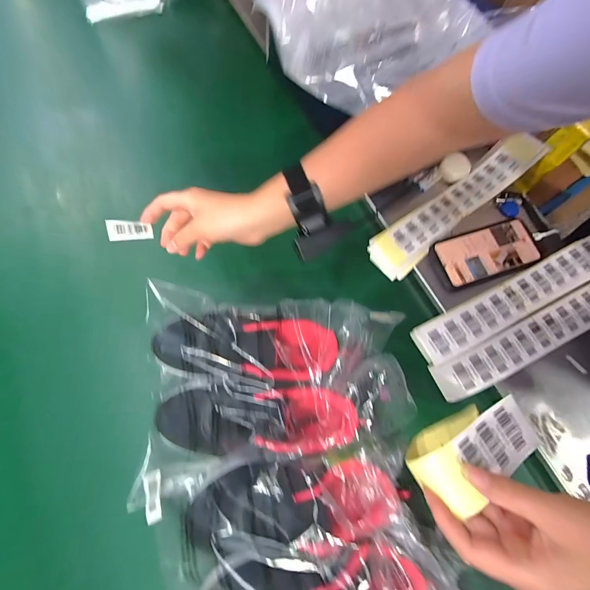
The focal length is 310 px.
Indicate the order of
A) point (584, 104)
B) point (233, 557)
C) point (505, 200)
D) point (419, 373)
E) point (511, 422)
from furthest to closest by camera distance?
point (505, 200), point (419, 373), point (233, 557), point (511, 422), point (584, 104)

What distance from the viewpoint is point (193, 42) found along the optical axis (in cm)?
68.0

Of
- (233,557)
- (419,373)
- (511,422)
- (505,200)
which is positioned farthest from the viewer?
(505,200)

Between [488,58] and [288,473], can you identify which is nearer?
[488,58]

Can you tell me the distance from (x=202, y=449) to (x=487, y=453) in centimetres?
30.7

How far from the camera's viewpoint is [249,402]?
1.190 ft

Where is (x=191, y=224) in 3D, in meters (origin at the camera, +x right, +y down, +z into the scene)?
(-0.117, -0.079, 0.355)

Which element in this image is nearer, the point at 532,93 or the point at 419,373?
the point at 532,93

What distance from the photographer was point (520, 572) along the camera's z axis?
0.695ft

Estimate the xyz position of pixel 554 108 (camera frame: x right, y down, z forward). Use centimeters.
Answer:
(19.2, -13.8, 23.2)

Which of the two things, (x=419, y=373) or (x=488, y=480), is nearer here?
(x=488, y=480)

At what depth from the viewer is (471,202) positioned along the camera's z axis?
502 millimetres

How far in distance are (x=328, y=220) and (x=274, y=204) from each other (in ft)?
0.22

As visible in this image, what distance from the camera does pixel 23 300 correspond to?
1.602ft

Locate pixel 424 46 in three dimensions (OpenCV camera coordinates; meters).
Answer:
(0.199, -0.381, 0.483)

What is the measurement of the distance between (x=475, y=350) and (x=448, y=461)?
22.4 cm

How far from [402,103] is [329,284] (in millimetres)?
272

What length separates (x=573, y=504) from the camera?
222 mm

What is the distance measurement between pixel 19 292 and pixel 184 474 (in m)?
0.38

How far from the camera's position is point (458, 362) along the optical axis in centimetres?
43.6

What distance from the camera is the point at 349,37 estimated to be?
477 mm

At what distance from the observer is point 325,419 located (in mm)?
388

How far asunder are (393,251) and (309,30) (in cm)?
35.3
